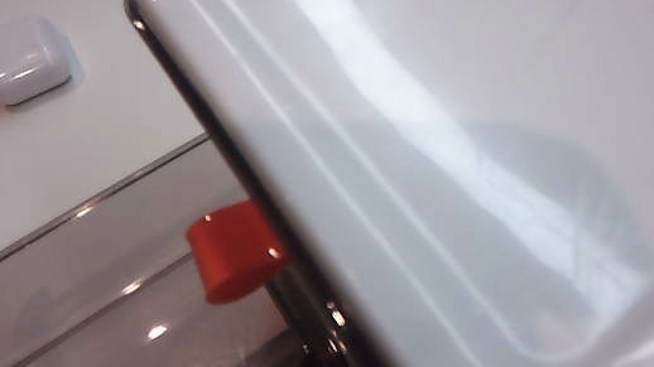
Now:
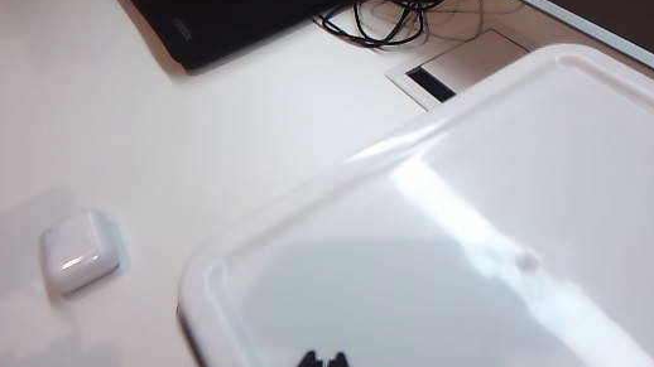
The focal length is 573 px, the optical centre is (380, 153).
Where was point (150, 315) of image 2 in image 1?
[108, 128]
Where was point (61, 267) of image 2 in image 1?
[0, 75]
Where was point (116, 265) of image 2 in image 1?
[68, 77]
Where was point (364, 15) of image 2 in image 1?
out of view
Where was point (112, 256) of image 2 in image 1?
[63, 65]
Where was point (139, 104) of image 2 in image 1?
out of view
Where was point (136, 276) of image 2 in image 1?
[91, 89]
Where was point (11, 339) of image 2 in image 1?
out of view
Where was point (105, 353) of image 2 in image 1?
[56, 164]
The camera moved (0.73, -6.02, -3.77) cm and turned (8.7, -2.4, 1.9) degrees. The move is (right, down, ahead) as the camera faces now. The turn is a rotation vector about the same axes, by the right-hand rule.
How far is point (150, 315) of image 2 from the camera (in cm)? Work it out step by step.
Same point in image 1: (108, 128)
Lens distortion: small
With the camera's turn undone = (108, 128) rotated by (-8.7, 2.4, -1.9) degrees = (136, 223)
Parallax in y = 223 - 315 = -92 px
Pixels from centre = 223 - 153 = 70 px
Depth = (focal length * move down - pixels from centre * move ahead) / parallax = (573 * (-6.02) - 70 * (-3.77)) / (-92) = (-3449.46 - (-263.9)) / (-92) = -3185.56 / (-92) = 34.6 cm
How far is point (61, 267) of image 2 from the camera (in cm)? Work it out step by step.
Same point in image 1: (0, 75)
Lens distortion: small
With the camera's turn undone = (0, 75) rotated by (-8.7, 2.4, -1.9) degrees = (35, 175)
Parallax in y = 175 - 267 = -92 px
Pixels from centre = 175 - 153 = 22 px
Depth = (focal length * move down - pixels from centre * move ahead) / parallax = (573 * (-6.02) - 22 * (-3.77)) / (-92) = (-3449.46 - (-82.94)) / (-92) = -3366.52 / (-92) = 36.6 cm
